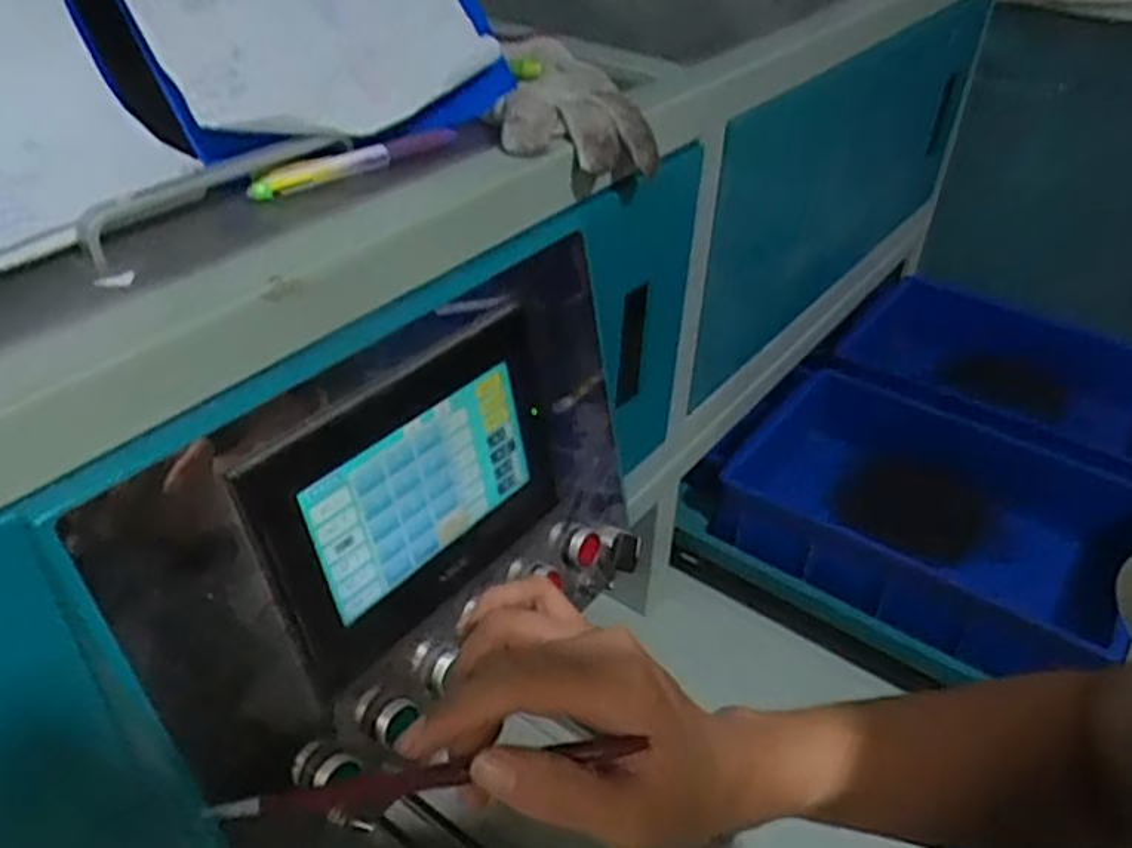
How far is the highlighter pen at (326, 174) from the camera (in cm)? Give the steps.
Opposite edges: (246, 191), (388, 150)
Real size parallel to the image plane: about 8.7 cm
Apparent size = sqrt((388 - 246)^2 + (191 - 150)^2) = 148 px
Focal length: about 890 px
Distance from the camera = focal length * real size / apparent size = 890 * 8.7 / 148 = 52.3 cm
